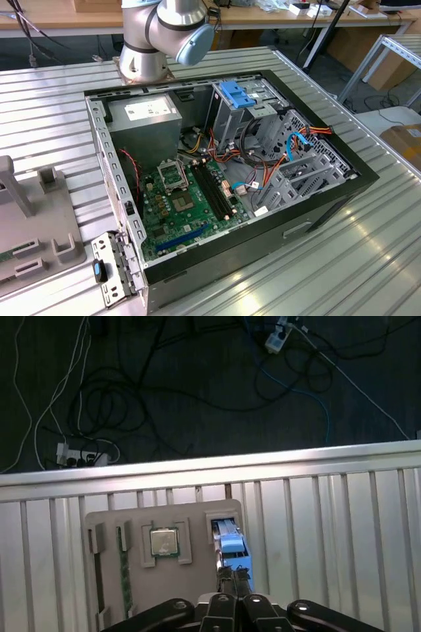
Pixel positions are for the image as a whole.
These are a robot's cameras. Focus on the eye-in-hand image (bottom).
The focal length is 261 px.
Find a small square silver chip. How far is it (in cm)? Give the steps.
Position in the image: (163, 542)
Edge pixels: (164, 528), (164, 555)
Apparent size = 555 - 528 = 27 px
Real size ≈ 3.5 cm
Depth = focal length × real size / apparent size = 261 × 3.5 / 27 = 33.8 cm
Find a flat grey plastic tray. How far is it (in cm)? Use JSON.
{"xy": [191, 592], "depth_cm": 33.9}
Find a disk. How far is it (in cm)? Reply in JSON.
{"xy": [229, 537], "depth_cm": 20.0}
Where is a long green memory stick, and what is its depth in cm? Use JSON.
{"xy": [123, 573], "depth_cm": 31.9}
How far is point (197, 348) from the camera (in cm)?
115.6
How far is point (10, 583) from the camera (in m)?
0.34
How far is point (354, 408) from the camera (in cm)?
117.0
